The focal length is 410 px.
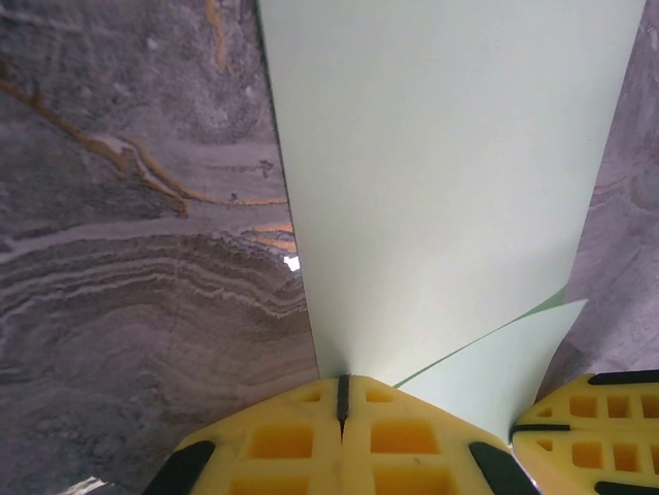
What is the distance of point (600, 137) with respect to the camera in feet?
0.396

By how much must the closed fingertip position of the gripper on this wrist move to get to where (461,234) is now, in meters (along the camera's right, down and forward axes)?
(0.030, -0.038, 0.006)

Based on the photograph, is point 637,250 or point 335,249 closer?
point 335,249

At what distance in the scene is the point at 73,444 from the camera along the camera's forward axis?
0.062m

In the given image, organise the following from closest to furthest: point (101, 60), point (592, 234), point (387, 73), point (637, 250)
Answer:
point (101, 60), point (387, 73), point (592, 234), point (637, 250)

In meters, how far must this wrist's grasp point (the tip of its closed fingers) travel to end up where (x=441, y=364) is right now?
0.038

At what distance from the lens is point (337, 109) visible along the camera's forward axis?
67 millimetres

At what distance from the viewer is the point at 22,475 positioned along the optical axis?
5.9 cm

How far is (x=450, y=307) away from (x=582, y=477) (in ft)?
0.293

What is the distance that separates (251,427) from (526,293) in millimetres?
100

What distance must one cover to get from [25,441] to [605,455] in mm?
169

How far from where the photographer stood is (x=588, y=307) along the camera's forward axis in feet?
0.553

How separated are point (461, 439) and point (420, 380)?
0.052m

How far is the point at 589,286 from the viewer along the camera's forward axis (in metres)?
0.160

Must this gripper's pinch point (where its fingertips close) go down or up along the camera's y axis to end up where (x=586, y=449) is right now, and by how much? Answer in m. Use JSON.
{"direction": "down", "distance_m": 0.040}

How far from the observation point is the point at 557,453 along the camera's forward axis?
0.150 metres

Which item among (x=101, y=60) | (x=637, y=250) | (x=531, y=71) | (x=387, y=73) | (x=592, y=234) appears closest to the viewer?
(x=101, y=60)

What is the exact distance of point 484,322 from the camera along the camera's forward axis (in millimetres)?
122

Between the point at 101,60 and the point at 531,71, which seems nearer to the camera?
the point at 101,60

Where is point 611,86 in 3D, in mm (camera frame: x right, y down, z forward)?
(78, -46, 113)

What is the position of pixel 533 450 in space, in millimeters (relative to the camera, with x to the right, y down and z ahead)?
(78, 79, 157)

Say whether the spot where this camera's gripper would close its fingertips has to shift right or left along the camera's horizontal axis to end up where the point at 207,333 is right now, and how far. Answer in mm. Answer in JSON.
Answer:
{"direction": "left", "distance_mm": 23}

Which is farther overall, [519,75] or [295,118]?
[519,75]

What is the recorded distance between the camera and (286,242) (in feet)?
0.232

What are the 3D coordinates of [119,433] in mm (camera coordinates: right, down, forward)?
(-35, 31, 66)

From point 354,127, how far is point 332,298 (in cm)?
3.4

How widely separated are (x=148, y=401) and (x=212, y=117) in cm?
4.7
